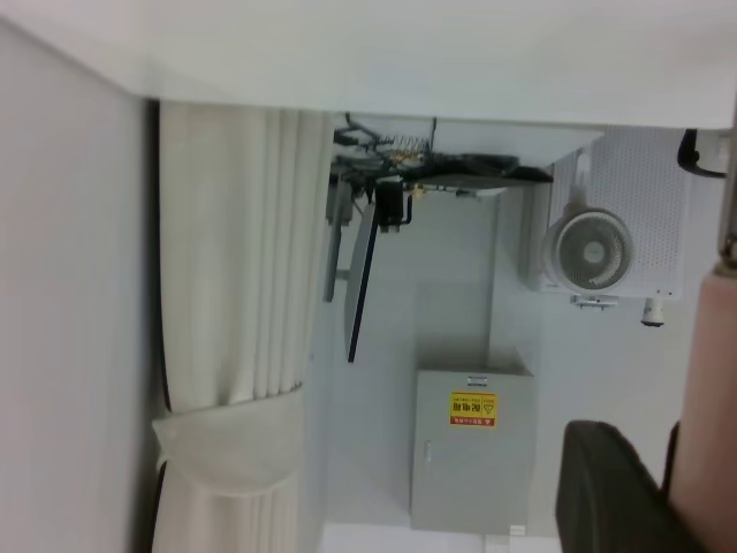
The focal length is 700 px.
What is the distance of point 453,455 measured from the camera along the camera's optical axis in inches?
112.50

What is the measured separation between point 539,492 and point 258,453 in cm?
233.3

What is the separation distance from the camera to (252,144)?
67.6cm

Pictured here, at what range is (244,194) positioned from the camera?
27.05 inches

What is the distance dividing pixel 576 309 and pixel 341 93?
2.348 m

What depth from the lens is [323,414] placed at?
2.713 meters

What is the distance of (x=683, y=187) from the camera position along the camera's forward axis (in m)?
2.449

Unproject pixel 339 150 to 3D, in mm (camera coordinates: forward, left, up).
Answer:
(1424, 48, 269)

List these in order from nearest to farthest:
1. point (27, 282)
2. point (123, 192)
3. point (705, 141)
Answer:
1. point (27, 282)
2. point (123, 192)
3. point (705, 141)

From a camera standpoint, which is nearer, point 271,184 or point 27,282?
point 27,282

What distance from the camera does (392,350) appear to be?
2.853m

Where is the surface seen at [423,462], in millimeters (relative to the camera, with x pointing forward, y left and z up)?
(2876, -247, -737)

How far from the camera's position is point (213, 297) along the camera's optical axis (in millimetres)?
711

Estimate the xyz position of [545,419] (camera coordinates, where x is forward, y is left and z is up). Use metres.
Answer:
(2.821, -0.731, -0.551)

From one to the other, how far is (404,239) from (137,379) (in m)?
2.115

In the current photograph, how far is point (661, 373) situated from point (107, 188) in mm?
2590

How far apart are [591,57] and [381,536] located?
2.791 metres

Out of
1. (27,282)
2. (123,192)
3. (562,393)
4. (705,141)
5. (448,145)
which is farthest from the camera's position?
(562,393)

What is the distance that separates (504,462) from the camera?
284.0 centimetres

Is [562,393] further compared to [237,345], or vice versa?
[562,393]

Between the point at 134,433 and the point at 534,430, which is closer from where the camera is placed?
the point at 134,433

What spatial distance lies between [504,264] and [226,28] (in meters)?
2.419

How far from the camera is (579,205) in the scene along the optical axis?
2.330 meters
